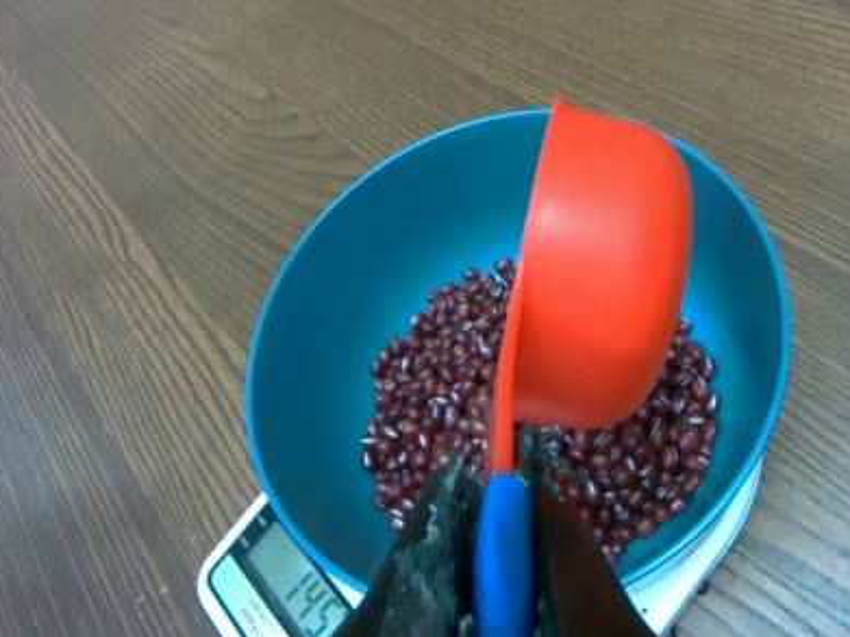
What lateral and vertical jog brings the TCP onto the line toward the scale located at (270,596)? Tell me briefly.
=> Correction is 9.7 cm left and 16.5 cm down.
Along the line the hand is pointing, how far ahead of the fingertips does the orange scoop lie? Tell me briefly.
=> 2.7 cm along the approach axis.
How do I reposition the tool tip sideways and up or down so it's aimed at the orange scoop? Tell me briefly.
=> Adjust 1.4 cm right and 1.8 cm up.
